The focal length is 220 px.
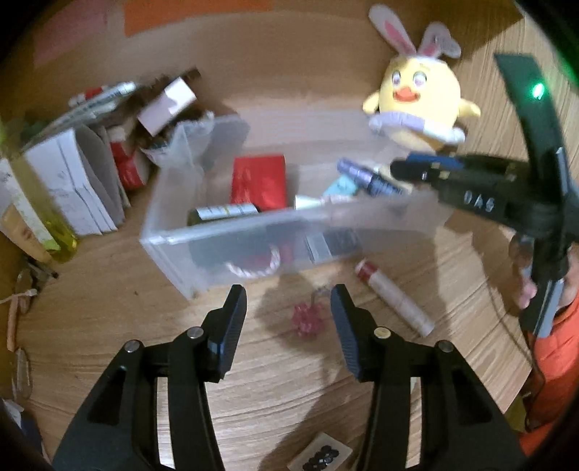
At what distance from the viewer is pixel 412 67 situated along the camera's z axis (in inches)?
9.09

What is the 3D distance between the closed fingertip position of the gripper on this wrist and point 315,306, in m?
0.04

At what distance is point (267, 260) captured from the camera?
15.2cm

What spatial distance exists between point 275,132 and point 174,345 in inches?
9.09

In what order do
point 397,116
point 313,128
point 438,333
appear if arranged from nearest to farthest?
point 438,333
point 313,128
point 397,116

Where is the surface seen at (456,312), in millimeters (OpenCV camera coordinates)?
(155, 72, 154)

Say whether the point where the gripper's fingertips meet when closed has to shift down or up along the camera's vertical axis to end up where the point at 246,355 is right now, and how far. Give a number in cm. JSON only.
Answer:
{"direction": "down", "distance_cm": 5.0}

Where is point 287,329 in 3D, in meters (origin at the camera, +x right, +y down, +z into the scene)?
(-0.001, 0.069, 0.151)

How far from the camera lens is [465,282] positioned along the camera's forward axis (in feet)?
0.57

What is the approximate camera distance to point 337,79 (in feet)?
1.03

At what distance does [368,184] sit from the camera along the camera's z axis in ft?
0.71

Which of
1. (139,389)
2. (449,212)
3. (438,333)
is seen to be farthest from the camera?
(449,212)

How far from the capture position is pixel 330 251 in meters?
0.17

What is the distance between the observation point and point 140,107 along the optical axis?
0.19 metres

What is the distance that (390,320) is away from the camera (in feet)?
0.51

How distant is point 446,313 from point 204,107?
39.9cm

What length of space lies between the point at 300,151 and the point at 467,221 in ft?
0.81

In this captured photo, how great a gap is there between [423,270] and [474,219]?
0.501ft

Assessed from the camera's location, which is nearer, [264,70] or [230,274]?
[230,274]

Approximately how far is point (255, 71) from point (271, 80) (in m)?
0.03

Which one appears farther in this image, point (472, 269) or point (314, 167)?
point (314, 167)

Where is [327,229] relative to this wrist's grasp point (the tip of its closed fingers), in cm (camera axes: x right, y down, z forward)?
(2.5, -3.8, 0.9)

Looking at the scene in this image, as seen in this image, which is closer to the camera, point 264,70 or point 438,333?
point 438,333

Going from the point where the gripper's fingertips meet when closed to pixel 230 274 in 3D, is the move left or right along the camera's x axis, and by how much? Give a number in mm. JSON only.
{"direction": "left", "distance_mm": 42}

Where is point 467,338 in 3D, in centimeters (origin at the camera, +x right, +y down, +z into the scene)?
(16.1, 9.4, 13.6)

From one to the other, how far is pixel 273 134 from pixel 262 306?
18.3cm

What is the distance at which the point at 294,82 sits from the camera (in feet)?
0.98
